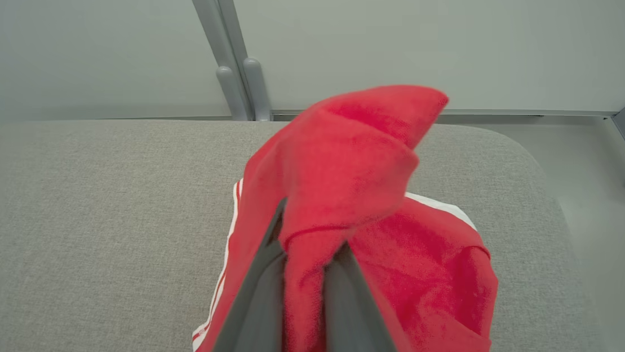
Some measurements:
<question>Looking at this photo, what's the depth of the spot at pixel <130, 19>?
(1) 49.7 centimetres
(2) 86.9 centimetres</question>
<answer>(1) 49.7 centimetres</answer>
<question>Guess how far the spot at pixel <36, 128> is from the lens.
(1) 23.2 centimetres
(2) 55.0 centimetres
(3) 35.7 centimetres</question>
<answer>(3) 35.7 centimetres</answer>
<question>Which has more distance from the camera: the spot at pixel <422, 35> or the spot at pixel <514, 165>?
(1) the spot at pixel <422, 35>
(2) the spot at pixel <514, 165></question>
<answer>(1) the spot at pixel <422, 35></answer>
<question>What's the range from the camera to the grey metal post at <231, 64>?
(1) 58.7 centimetres
(2) 28.9 centimetres
(3) 41.2 centimetres
(4) 20.3 centimetres</question>
<answer>(1) 58.7 centimetres</answer>
<question>Compute the depth of the spot at pixel <7, 150> in camera coordinates.
(1) 100.3 centimetres
(2) 33.1 centimetres
(3) 57.6 centimetres</question>
<answer>(2) 33.1 centimetres</answer>
<question>From where this photo was taken, how far away is the spot at pixel <287, 102>?
(1) 329.8 centimetres
(2) 70.5 centimetres
(3) 713.2 centimetres
(4) 152.5 centimetres</question>
<answer>(2) 70.5 centimetres</answer>
<question>What's the range from the camera to the spot at pixel <297, 29>?
(1) 242.0 centimetres
(2) 52.6 centimetres
(3) 518.8 centimetres
(4) 112.8 centimetres</question>
<answer>(2) 52.6 centimetres</answer>
